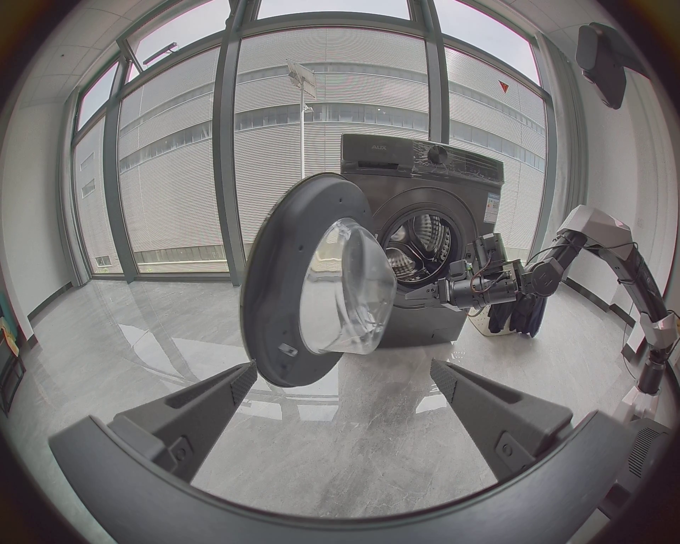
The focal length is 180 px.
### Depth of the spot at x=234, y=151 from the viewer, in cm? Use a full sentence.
In this image, the depth of the spot at x=234, y=151 is roughly 107.0 cm.

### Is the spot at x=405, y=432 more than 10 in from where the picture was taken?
yes

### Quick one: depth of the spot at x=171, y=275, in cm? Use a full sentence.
The spot at x=171, y=275 sits 137.0 cm from the camera.

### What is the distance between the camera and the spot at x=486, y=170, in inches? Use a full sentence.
The camera sees the spot at x=486, y=170 at a depth of 18.6 in.

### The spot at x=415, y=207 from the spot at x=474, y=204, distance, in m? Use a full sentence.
Taking depth into account, the spot at x=415, y=207 and the spot at x=474, y=204 are 0.224 m apart.

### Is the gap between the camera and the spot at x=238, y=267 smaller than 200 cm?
yes

